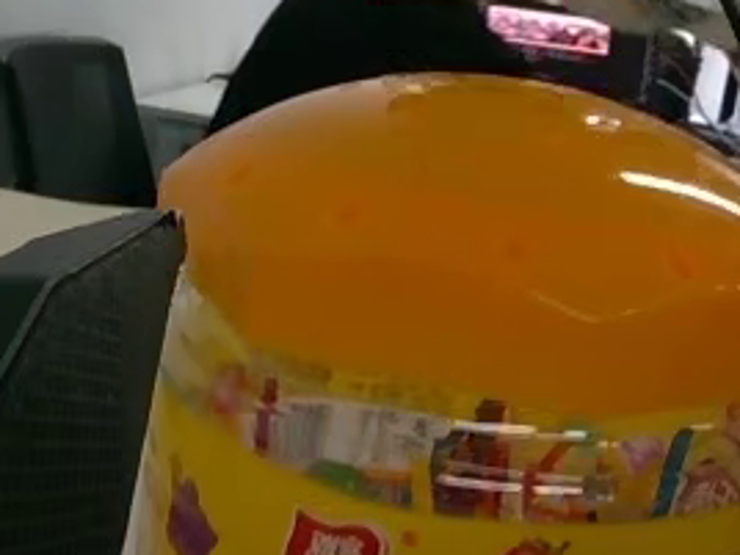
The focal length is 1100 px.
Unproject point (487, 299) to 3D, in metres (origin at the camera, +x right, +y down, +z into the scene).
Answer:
(0.018, 0.003, 0.165)

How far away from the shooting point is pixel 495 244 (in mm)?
166

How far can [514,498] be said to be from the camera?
16.8 centimetres

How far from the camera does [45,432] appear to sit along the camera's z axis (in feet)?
0.24

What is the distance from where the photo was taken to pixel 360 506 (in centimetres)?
17.1

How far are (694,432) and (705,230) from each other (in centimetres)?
3.2

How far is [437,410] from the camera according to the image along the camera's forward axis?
6.71 inches

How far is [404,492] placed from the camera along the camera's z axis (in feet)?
0.56

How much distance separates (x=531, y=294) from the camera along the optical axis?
164 millimetres

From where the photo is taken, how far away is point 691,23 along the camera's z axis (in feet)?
1.33

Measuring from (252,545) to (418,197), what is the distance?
0.06 metres

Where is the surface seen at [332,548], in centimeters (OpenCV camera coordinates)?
(-0.5, 4.2, 17.4)

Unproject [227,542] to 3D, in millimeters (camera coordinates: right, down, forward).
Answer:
(-23, 43, 187)

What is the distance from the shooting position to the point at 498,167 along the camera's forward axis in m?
0.17
